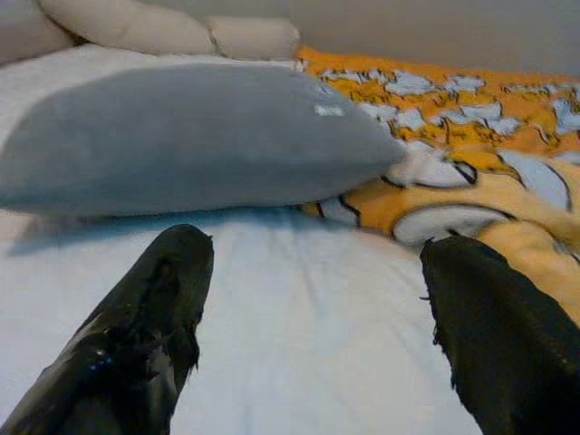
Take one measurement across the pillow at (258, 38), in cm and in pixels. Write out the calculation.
True span ≈ 26.1 cm
Edges: (213, 37), (299, 40)
Apparent span = √((299 − 213)² + (40 − 37)²) = 86 px
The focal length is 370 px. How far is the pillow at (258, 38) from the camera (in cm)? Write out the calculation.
Distance from the camera = focal length × true span ÷ apparent span = 370 × 26.1 ÷ 86 = 112.3 cm
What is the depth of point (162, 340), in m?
0.067
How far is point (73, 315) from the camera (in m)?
0.316
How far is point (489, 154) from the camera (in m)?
0.418
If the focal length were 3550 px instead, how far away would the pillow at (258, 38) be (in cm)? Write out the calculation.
Distance from the camera = focal length × true span ÷ apparent span = 3550 × 26.1 ÷ 86 = 1077.4 cm
